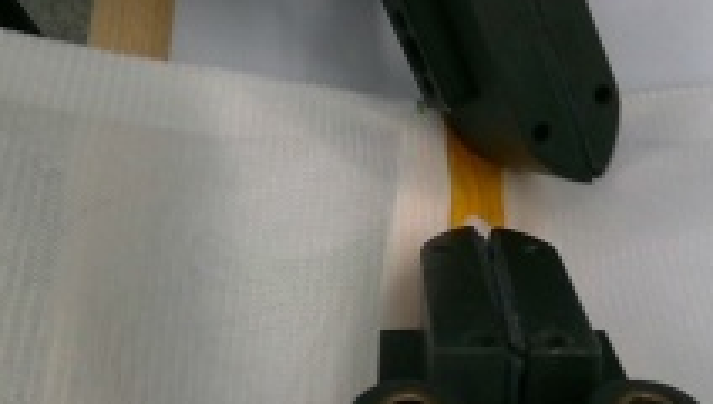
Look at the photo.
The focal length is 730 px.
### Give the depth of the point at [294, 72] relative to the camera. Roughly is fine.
I'd estimate 5 inches.

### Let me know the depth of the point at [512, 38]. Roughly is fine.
It's 4 inches away.

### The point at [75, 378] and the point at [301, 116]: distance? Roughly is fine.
~2 inches

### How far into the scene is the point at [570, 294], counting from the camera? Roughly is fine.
That's 3 inches.

